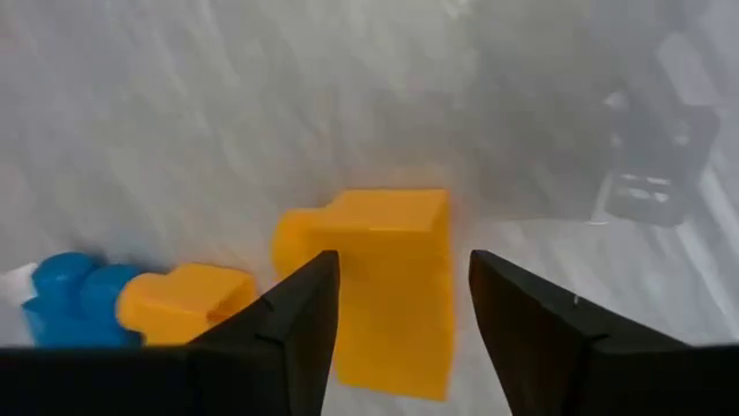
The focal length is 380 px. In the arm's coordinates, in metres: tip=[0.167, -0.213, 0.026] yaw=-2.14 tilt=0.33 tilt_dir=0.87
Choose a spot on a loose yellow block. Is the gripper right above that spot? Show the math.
Loose yellow block: pixel (393, 290)
Going straight down, the gripper lands at: (405, 268)
Offset right in the image ≈ -0.004 m
Offset up in the image ≈ -0.009 m
Image right, in the arm's axes = (cos(yaw), sin(yaw)) = (cos(-2.14), sin(-2.14)) = (-0.539, -0.842)
Image up, in the arm's axes = (-sin(yaw), cos(yaw)) = (0.842, -0.539)
Move = offset right · image right + offset up · image up = -0.004 · (-0.539, -0.842) + (-0.009) · (0.842, -0.539) = (-0.005, 0.008) m
New position = tip + move = (0.167, -0.213) + (-0.005, 0.008) = (0.162, -0.205) m
Length of the move = √((-0.005)² + 0.008²) = 0.009 m
Lined up (within 0.02 m)? 0.009 < 0.02, so yes
